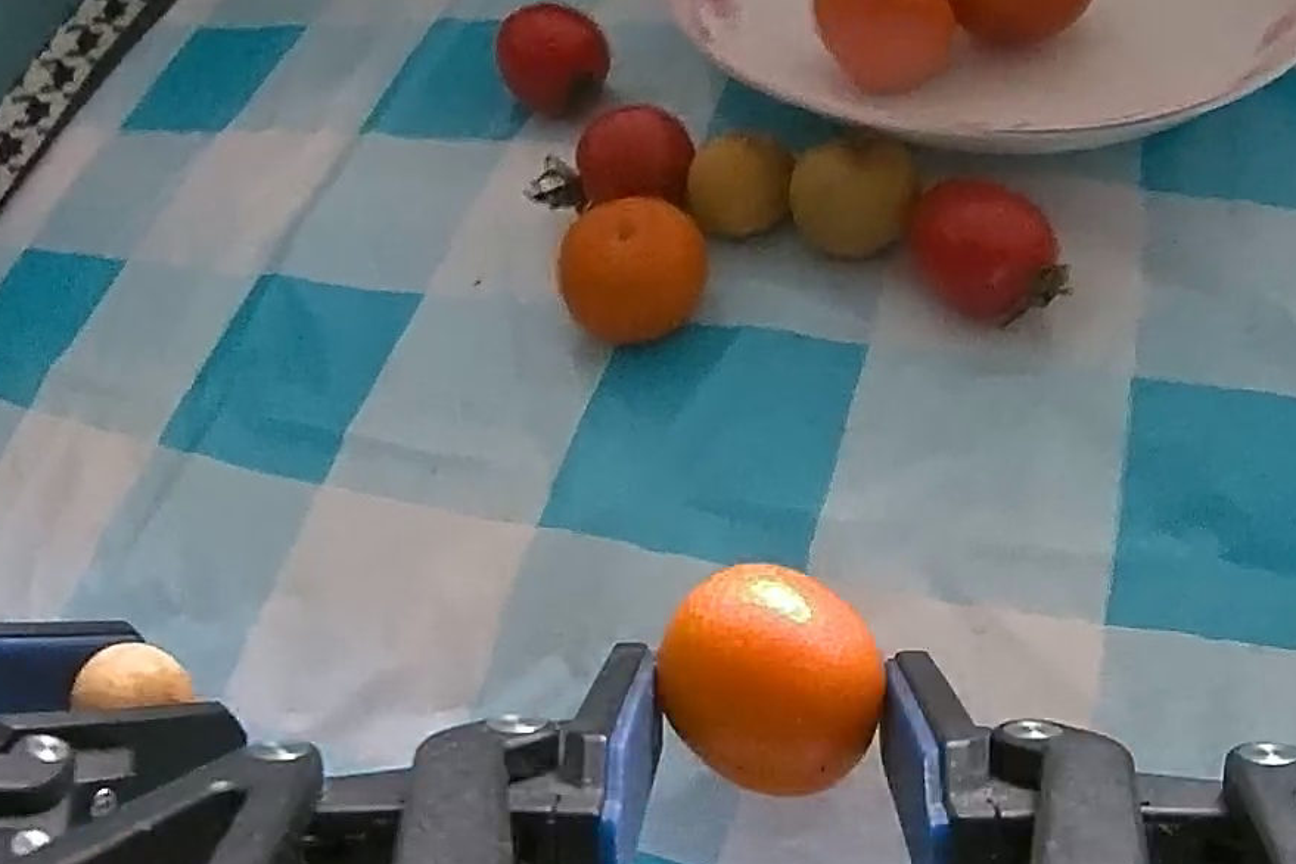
1. Does the small orange located at column 770, row 677 have a width larger than 50 mm? (yes/no)
no
2. What's the distance from my viewpoint to the small orange located at column 770, row 677?
approximately 131 mm
